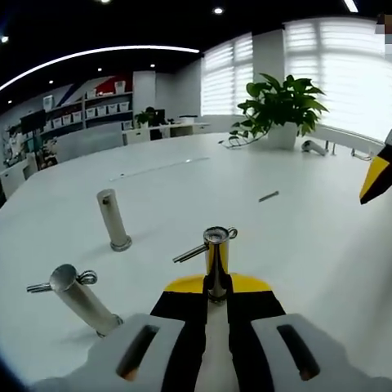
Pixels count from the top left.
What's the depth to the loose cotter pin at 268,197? ~26.4 centimeters
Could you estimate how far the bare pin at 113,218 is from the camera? ~15.6 centimeters
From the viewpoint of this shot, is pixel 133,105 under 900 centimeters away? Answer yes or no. yes
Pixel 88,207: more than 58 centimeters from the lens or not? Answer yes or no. no
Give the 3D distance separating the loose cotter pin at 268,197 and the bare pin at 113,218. ~23.0 centimeters
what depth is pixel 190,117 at ~356.7 centimeters
